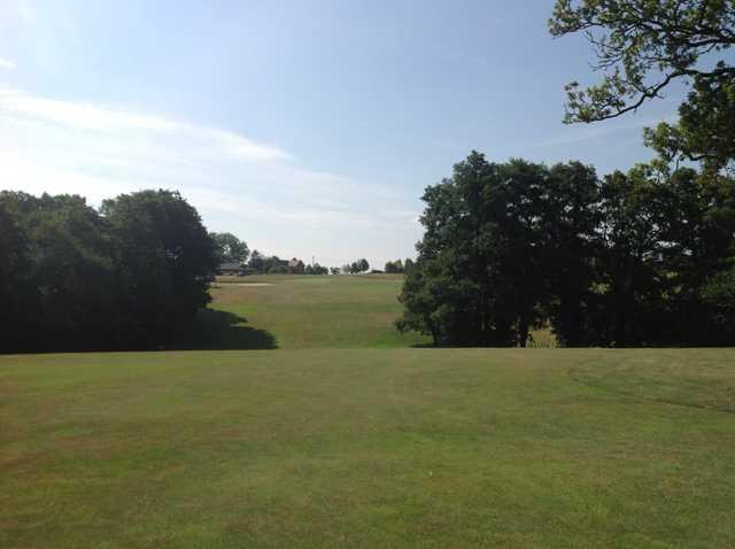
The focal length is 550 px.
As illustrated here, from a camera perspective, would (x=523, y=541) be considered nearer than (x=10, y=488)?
Yes

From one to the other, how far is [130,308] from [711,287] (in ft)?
165

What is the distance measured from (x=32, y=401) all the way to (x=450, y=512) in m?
11.7

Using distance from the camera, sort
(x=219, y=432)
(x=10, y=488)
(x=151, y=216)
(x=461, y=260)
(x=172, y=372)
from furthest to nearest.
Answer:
1. (x=151, y=216)
2. (x=461, y=260)
3. (x=172, y=372)
4. (x=219, y=432)
5. (x=10, y=488)

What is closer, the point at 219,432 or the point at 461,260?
the point at 219,432

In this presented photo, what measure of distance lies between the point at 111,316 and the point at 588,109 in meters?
46.4

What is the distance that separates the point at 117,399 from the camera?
13.9m

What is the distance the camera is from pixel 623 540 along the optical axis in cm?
594

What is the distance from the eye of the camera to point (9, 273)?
47.2m

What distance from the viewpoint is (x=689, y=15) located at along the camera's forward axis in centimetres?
1442

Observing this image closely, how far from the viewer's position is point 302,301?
78.5m

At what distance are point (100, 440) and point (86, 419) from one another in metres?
1.94

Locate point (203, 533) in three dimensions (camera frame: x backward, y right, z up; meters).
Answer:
(-6.10, -1.83, -2.90)

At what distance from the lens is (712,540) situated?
5941 millimetres

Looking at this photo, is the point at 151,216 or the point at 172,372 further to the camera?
the point at 151,216

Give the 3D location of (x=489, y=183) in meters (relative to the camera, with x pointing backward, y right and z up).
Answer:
(-46.84, 10.51, 7.84)

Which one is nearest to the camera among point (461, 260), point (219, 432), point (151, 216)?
point (219, 432)

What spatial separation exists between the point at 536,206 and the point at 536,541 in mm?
44195

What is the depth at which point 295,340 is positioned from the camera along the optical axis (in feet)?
182

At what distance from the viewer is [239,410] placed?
40.9 feet

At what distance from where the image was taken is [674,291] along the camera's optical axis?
153ft

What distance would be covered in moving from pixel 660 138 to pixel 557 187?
32.5m

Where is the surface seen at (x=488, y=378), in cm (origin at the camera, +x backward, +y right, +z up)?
(-1680, 373, -320)
